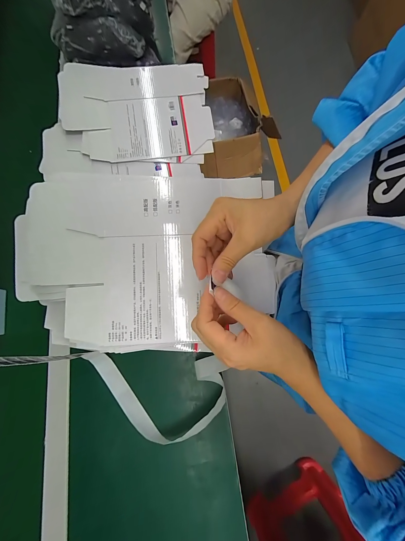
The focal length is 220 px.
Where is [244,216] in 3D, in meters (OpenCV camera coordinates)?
(0.043, -0.055, 0.227)

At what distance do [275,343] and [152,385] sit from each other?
0.322m

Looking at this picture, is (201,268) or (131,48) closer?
(201,268)

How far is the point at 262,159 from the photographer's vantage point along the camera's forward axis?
1.123 meters

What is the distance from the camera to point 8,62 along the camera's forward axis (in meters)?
0.778

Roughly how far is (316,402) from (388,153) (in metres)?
0.224

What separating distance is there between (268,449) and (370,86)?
4.378 feet

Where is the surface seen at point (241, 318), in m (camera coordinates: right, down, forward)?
(0.039, 0.048, 0.221)

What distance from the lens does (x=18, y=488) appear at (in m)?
0.584

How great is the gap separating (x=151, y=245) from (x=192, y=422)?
1.149 feet

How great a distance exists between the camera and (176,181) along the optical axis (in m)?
0.356

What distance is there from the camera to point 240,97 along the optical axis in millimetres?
1207

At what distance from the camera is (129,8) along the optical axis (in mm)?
521

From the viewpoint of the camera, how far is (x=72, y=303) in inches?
12.93

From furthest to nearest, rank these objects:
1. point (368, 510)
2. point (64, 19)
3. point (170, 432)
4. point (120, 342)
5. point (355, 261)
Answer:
point (64, 19) > point (170, 432) > point (120, 342) > point (368, 510) > point (355, 261)

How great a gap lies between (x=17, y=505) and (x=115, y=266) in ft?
2.335

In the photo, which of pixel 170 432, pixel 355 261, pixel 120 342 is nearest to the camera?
pixel 355 261

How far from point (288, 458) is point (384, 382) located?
1218 millimetres

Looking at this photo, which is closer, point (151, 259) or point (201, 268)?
point (201, 268)

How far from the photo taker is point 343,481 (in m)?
0.242

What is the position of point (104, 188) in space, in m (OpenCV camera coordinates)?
(-0.150, -0.126, 0.342)

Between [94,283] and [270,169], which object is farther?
[270,169]

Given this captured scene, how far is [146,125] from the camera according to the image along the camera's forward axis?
1.788ft
